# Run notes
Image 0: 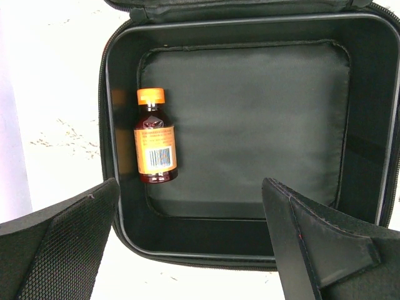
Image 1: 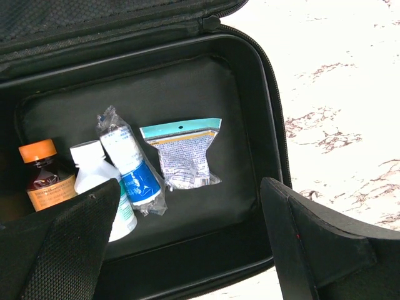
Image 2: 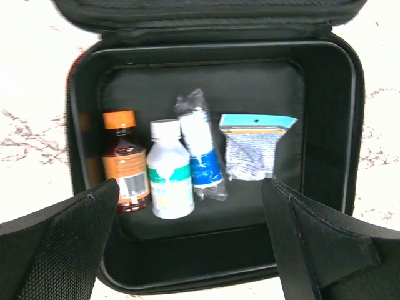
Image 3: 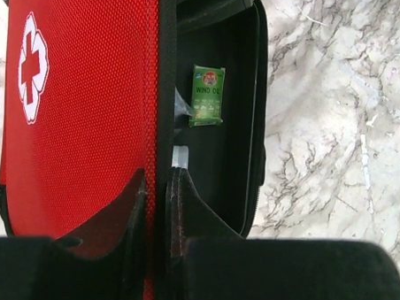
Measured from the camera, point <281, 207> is 40 centimetres away.
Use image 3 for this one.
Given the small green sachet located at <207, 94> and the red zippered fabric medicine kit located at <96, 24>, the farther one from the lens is the small green sachet.
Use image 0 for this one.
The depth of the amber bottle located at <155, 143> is 26 centimetres.
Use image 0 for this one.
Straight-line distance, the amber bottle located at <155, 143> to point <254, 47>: 15 centimetres.
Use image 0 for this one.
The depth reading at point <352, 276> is 7 centimetres.
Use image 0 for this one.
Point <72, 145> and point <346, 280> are 34 centimetres apart.
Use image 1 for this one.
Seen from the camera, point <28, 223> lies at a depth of 8 centimetres.
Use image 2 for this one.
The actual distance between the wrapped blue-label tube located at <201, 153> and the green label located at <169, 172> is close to 4 centimetres.
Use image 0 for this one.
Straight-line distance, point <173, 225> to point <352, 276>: 25 centimetres.
